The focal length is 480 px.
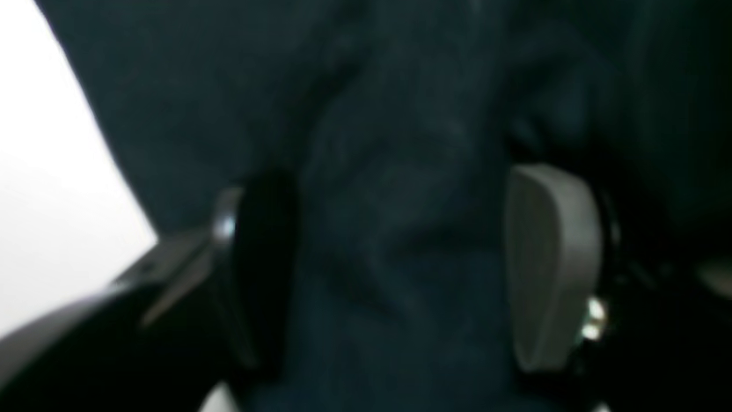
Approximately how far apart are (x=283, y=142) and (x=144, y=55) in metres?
0.033

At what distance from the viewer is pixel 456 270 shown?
0.337 feet

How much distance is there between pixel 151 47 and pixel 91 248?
46 millimetres

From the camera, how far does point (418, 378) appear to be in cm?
9.8

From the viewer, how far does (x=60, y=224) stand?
11.0 centimetres

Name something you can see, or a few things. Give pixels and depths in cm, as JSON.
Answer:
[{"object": "t-shirt", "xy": [398, 284], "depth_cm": 10.2}]

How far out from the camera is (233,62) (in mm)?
109

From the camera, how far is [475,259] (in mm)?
104

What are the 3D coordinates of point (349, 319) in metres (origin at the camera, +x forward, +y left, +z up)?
(0.102, 0.003, -0.024)

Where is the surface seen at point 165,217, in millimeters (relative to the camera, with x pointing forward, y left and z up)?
(105, 42, -3)

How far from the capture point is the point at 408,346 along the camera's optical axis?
9.9cm

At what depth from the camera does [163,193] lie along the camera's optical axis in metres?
0.105

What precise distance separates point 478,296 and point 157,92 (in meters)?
0.081

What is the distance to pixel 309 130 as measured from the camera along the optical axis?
0.364ft
